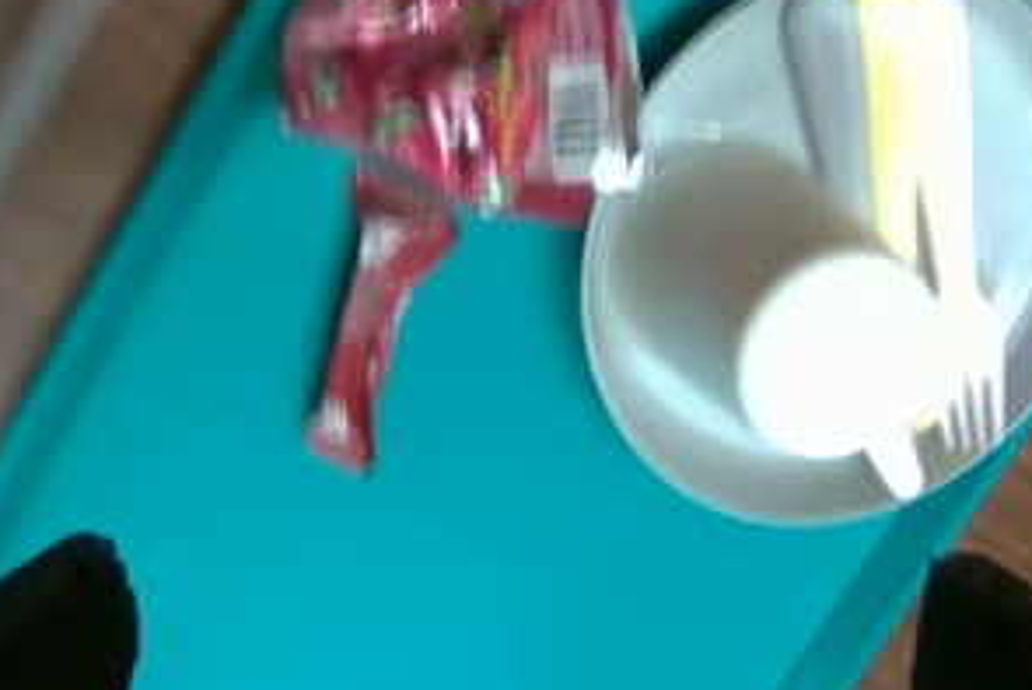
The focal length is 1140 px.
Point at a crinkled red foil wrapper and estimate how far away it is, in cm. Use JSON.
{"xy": [460, 36], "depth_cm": 28.8}
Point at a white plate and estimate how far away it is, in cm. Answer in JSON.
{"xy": [722, 99], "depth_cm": 34.3}
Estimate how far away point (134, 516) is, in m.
0.34
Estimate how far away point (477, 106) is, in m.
0.29
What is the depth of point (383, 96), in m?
0.29
